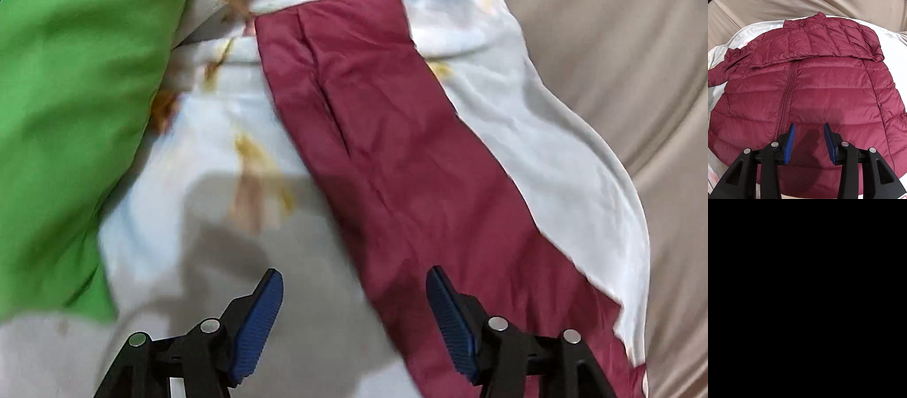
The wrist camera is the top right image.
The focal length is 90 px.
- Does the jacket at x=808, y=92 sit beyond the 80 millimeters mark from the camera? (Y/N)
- Y
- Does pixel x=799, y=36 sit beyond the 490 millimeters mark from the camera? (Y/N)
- N
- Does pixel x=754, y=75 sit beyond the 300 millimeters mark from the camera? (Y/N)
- N
